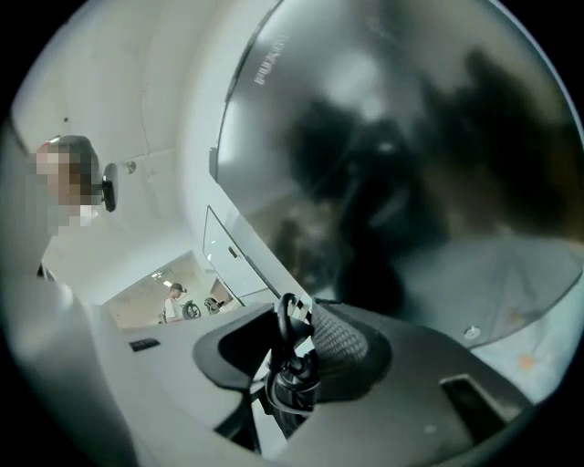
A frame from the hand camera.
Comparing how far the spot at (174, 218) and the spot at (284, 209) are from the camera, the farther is the spot at (174, 218).
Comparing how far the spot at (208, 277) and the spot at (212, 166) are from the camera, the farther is the spot at (208, 277).
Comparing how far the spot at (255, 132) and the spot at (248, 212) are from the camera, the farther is the spot at (248, 212).
